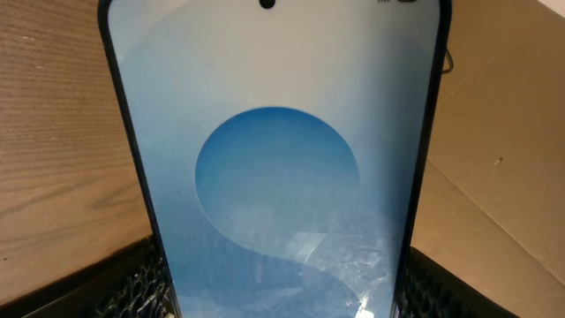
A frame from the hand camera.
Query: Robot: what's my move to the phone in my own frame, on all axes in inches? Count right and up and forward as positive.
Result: 0.0, 2.2, 0.0
